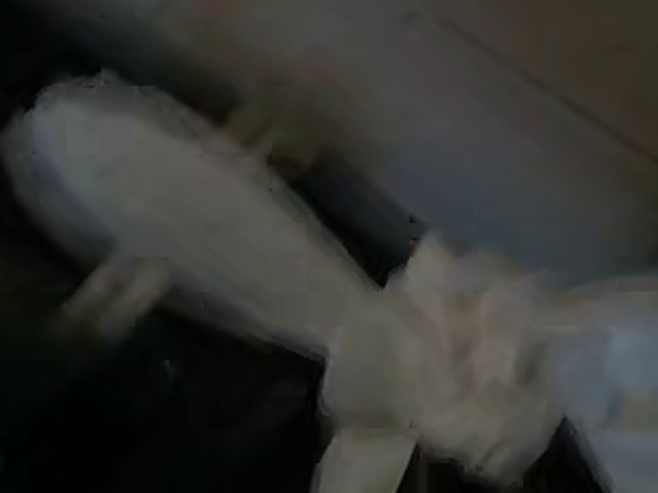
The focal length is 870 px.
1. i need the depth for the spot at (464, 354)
9.9 cm
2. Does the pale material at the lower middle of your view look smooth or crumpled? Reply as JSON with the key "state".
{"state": "crumpled"}
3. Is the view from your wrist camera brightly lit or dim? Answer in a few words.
It is dim.
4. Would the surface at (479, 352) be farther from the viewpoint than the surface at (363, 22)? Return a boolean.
false
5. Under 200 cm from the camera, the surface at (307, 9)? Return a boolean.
true
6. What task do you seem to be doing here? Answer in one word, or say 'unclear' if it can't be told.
Unclear
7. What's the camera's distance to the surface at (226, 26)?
90.4 cm
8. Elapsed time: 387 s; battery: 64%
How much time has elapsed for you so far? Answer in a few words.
387 s
